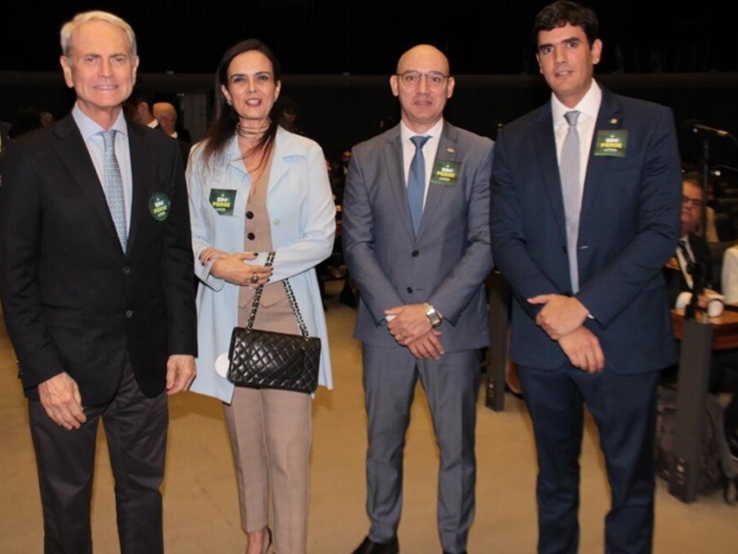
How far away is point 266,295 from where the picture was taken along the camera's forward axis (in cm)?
285

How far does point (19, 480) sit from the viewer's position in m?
3.89

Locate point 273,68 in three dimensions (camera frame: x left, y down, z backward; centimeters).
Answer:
(30, -66, -280)

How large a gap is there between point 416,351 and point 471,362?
0.68 feet

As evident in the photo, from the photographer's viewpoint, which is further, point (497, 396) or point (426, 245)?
point (497, 396)

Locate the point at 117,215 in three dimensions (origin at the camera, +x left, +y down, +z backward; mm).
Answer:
(669, -162, -2353)

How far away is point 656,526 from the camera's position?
3.45 meters

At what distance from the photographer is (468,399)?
2.99 meters

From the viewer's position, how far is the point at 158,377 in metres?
2.51

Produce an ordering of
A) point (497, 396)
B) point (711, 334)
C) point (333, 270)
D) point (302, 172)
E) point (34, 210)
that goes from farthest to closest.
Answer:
1. point (333, 270)
2. point (497, 396)
3. point (711, 334)
4. point (302, 172)
5. point (34, 210)

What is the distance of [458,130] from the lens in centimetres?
301

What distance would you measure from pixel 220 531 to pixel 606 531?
1504 millimetres

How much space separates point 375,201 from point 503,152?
49cm

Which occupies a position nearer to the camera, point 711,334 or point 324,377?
point 324,377

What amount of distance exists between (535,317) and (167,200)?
1.12 meters

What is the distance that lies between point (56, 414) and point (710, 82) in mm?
13211

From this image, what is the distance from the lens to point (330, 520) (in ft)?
11.6

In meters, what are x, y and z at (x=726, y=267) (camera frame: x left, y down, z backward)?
(-1.85, -0.05, -4.58)

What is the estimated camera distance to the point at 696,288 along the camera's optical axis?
3.71 m

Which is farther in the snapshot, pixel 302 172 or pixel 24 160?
pixel 302 172

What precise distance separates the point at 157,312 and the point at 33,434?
46 cm

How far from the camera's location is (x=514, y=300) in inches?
110

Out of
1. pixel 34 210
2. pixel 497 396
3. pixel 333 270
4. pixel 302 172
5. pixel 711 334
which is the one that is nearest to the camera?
pixel 34 210
